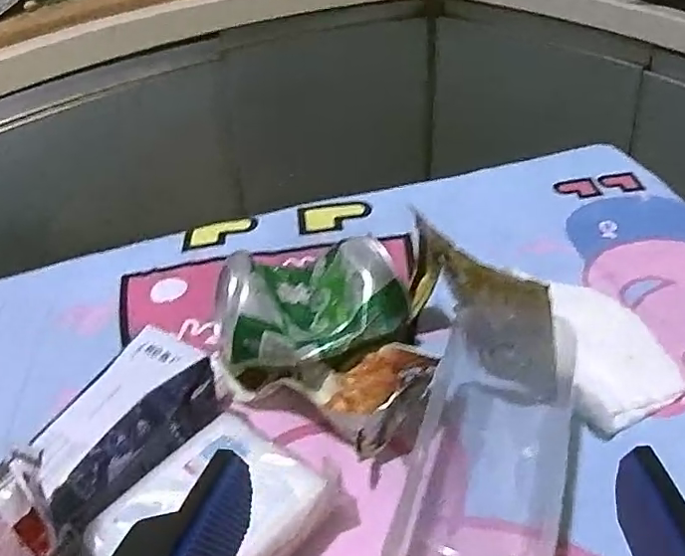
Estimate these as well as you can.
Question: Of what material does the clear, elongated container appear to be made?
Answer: Transparent plastic

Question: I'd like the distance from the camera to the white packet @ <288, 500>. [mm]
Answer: about 235 millimetres

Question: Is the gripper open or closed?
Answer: Open

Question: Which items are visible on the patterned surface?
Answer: Crushed can, clear container, box, wrappers, white tissue, white packet

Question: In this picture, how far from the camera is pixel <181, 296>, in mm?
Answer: about 402 millimetres

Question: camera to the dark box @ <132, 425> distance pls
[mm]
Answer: about 252 millimetres

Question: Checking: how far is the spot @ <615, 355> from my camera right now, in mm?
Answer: about 307 millimetres

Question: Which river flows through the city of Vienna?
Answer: The Danube

